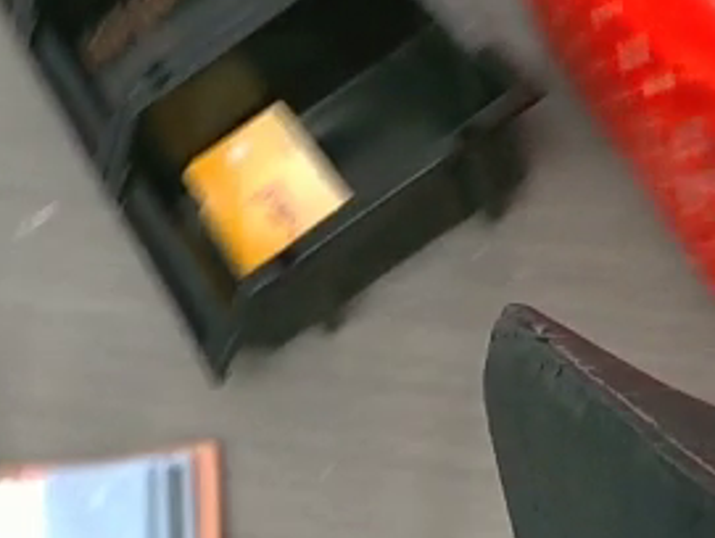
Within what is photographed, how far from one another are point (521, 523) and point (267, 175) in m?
0.362

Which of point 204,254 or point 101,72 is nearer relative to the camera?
point 204,254

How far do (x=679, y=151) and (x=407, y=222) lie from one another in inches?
4.82

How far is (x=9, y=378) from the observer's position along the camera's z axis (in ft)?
1.655

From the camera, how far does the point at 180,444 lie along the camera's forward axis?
471 millimetres

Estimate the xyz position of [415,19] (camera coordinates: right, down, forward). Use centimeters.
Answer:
(2.6, -11.5, 47.7)

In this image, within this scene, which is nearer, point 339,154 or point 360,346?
point 360,346

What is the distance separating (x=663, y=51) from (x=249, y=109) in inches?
11.81

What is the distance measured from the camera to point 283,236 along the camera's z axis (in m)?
0.471

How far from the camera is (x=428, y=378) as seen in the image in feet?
1.503

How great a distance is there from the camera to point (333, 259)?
0.428m

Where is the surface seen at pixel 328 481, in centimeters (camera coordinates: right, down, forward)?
(-1.4, 9.0, 44.9)

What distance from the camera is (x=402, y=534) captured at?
1.427 feet

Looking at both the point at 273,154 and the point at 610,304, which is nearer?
the point at 610,304

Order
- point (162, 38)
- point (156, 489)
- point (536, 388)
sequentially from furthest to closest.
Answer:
point (162, 38)
point (156, 489)
point (536, 388)

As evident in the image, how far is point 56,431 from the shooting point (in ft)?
1.598

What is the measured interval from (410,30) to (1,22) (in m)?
0.267

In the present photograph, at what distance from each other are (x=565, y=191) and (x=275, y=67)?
145 mm

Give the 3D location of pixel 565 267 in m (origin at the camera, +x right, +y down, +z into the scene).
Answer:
(0.089, -0.001, 0.465)

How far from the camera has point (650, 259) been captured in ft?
1.502

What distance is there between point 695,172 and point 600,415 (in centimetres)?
26.3

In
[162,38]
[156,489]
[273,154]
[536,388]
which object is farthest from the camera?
[162,38]

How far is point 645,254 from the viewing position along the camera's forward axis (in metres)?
0.458
